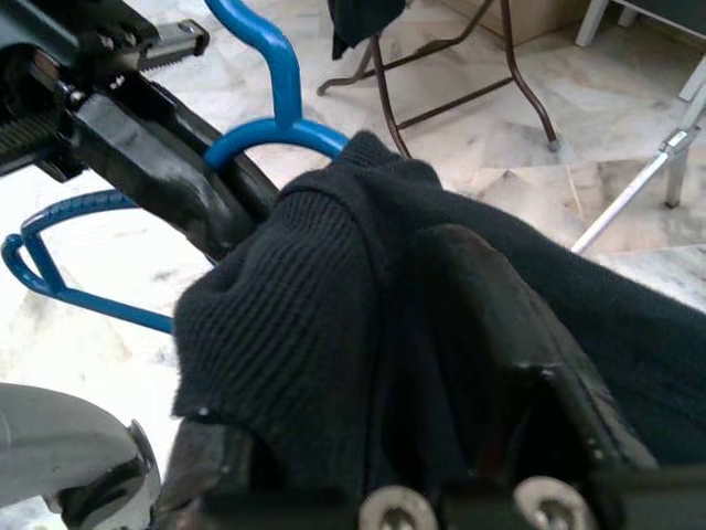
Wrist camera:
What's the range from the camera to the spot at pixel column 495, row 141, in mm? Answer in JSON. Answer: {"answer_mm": 1280}
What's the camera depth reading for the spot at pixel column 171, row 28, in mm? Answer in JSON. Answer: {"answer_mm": 140}
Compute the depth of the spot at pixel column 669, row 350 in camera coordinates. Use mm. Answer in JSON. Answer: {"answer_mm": 80}
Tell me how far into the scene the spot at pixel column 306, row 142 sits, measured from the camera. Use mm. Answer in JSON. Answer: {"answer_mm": 118}
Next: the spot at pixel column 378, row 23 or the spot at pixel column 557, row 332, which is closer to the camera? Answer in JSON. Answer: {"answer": "spot at pixel column 557, row 332"}
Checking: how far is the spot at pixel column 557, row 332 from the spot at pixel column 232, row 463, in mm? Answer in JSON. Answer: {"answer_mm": 55}
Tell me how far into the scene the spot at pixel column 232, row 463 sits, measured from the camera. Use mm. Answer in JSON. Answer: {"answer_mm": 70}
